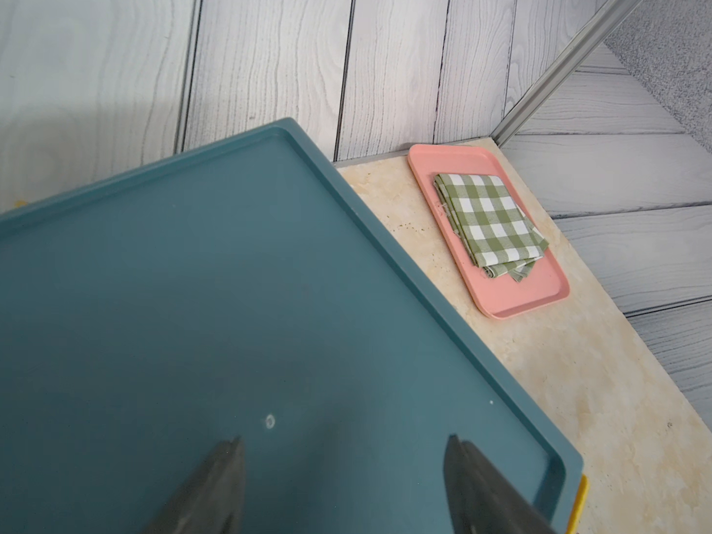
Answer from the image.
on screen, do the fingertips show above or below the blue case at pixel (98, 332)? below
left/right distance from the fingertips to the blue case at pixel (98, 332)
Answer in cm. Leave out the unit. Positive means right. -7.4
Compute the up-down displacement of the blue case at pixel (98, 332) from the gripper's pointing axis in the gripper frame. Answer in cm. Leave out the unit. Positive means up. 2.5
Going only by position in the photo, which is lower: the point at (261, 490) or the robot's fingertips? the point at (261, 490)
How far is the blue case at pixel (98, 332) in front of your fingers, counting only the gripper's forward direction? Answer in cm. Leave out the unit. 2.0
